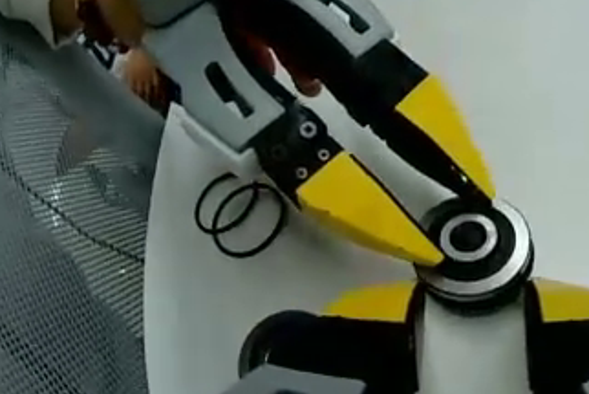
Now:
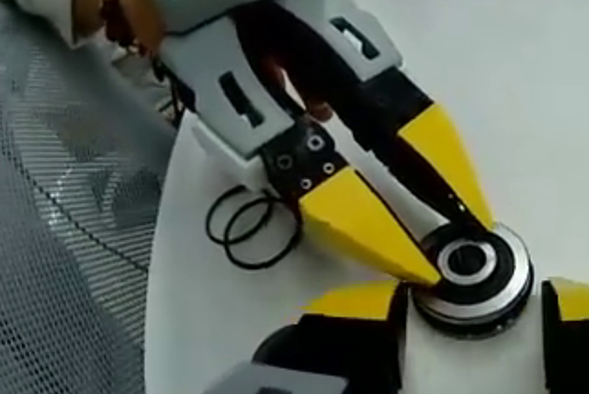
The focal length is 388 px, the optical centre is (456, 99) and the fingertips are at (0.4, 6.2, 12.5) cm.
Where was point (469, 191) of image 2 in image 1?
[471, 162]
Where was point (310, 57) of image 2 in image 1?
[297, 35]
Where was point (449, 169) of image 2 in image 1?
[449, 141]
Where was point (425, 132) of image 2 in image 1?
[422, 105]
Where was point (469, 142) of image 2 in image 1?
[467, 113]
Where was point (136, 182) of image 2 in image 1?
[129, 175]
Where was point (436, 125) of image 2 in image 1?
[433, 97]
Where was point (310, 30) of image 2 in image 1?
[295, 7]
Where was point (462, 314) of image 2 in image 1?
[465, 291]
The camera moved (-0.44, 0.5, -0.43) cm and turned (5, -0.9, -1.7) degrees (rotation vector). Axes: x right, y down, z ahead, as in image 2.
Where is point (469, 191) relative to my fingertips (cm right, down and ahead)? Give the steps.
Same point in image 1: (471, 162)
Lens distortion: small
With the camera's turn undone = (471, 162) rotated by (-5, 0.9, 1.7) degrees = (475, 198)
Disparity in y = 198 - 191 = 7 px, too small to triangulate
Estimated depth ≈ 13.2 cm
Right of the camera = (x - centre x) · depth / focal length = (469 - 456) · 13.2 / 388 = 0.4 cm
Down from the camera = (y - centre y) · depth / focal length = (191 - 99) · 13.2 / 388 = 3.1 cm
Offset = (right, down, depth) - fingertips = (0.4, 3.1, 13.2) - (0.4, 6.2, 12.5) = (0.0, -3.1, 0.7) cm
Between the fingers? no
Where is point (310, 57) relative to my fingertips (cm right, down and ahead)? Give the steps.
Same point in image 1: (297, 35)
Lens distortion: too large to triangulate
Estimated depth ≈ 14.4 cm
Right of the camera ≈ -5.8 cm
Down from the camera ≈ -1.7 cm
Offset = (right, down, depth) - fingertips = (-5.8, -1.7, 14.4) - (0.4, 6.2, 12.5) = (-6.2, -7.9, 1.9) cm
Between the fingers? no
